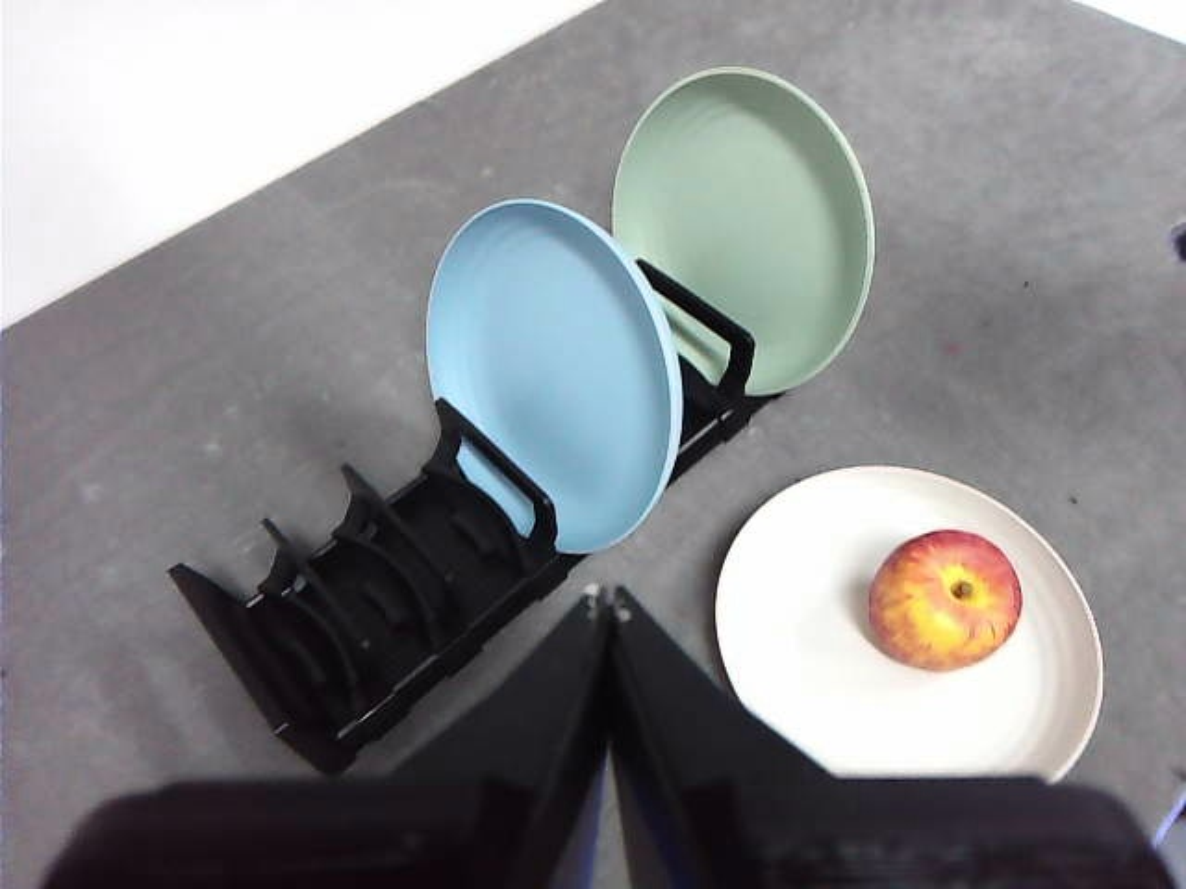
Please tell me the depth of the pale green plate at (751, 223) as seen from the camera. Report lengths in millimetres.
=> 534mm
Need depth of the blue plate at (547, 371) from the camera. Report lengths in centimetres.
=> 49.9cm
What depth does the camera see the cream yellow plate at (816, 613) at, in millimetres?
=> 494mm
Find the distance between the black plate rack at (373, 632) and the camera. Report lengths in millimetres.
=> 486mm
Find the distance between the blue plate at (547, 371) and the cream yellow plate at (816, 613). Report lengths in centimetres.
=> 21.3cm
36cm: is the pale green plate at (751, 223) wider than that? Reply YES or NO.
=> NO
